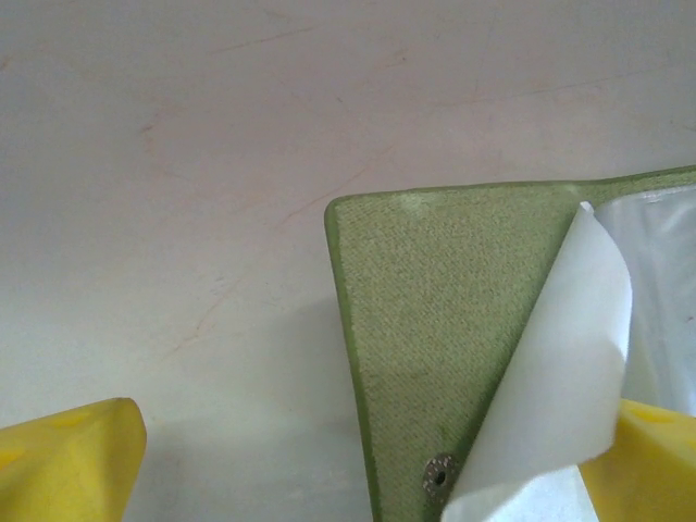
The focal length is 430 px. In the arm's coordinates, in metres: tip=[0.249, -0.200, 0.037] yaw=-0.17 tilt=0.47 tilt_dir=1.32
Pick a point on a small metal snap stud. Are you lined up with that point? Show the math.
Small metal snap stud: at (438, 473)
Going straight down, the gripper lands at: (352, 390)
Gap right in the picture ~ 0.020 m
Gap up in the picture ~ -0.016 m
Picture right, in the arm's axes = (cos(yaw), sin(yaw)) = (cos(-0.17), sin(-0.17)) = (0.986, -0.169)
Picture up, in the arm's axes = (-sin(yaw), cos(yaw)) = (0.169, 0.986)
Move = gap right * picture right + gap up * picture up = 0.020 * (0.986, -0.169) + (-0.016) * (0.169, 0.986) = (0.017, -0.019) m
New position = tip + move = (0.249, -0.200) + (0.017, -0.019) = (0.266, -0.219) m
Distance to move = sqrt(0.017**2 + (-0.019)**2) = 0.025 m
Lined up (within 0.02 m)? 0.025 >= 0.02, so no
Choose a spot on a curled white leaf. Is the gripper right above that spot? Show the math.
Curled white leaf: at (555, 370)
Going straight down, the gripper lands at: (352, 390)
Gap right in the picture ~ 0.042 m
Gap up in the picture ~ 0.011 m
Picture right, in the arm's axes = (cos(yaw), sin(yaw)) = (cos(-0.17), sin(-0.17)) = (0.986, -0.169)
Picture up, in the arm's axes = (-sin(yaw), cos(yaw)) = (0.169, 0.986)
Move = gap right * picture right + gap up * picture up = 0.042 * (0.986, -0.169) + 0.011 * (0.169, 0.986) = (0.043, 0.004) m
New position = tip + move = (0.249, -0.200) + (0.043, 0.004) = (0.292, -0.196) m
Distance to move = sqrt(0.043**2 + 0.004**2) = 0.043 m
Lined up (within 0.02 m)? 0.043 >= 0.02, so no
